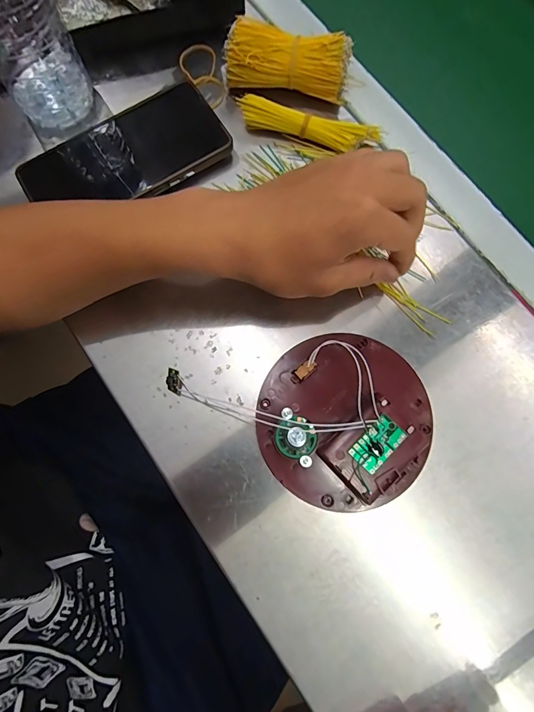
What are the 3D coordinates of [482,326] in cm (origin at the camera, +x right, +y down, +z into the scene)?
(16.5, -2.3, 28.5)

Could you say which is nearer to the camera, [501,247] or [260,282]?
[260,282]

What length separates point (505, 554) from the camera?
0.250 meters

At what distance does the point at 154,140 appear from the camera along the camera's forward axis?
0.989ft

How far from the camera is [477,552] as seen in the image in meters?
0.250

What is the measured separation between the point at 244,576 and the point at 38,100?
40.9cm

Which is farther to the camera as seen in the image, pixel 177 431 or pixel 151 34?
pixel 151 34

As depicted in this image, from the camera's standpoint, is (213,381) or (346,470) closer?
(346,470)

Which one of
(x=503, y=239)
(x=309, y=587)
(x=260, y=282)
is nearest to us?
(x=260, y=282)

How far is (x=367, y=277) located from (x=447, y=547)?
0.190 metres

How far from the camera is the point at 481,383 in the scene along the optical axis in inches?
10.88

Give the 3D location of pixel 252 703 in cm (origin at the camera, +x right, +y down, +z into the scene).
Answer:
(-1.3, 31.0, 33.3)

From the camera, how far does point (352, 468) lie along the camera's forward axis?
24.0cm

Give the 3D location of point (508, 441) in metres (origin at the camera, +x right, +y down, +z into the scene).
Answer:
(0.173, 0.061, 0.267)

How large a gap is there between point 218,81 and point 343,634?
44.6cm

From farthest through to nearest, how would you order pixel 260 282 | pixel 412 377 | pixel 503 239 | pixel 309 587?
pixel 503 239 > pixel 412 377 > pixel 309 587 > pixel 260 282

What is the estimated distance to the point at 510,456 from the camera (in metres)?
0.265

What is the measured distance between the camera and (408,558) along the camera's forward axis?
0.819 ft

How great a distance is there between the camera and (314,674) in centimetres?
23.6

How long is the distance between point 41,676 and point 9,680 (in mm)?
19

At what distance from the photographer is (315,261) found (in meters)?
0.217

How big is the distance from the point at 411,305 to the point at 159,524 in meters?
0.292

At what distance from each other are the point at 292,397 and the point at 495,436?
149 millimetres
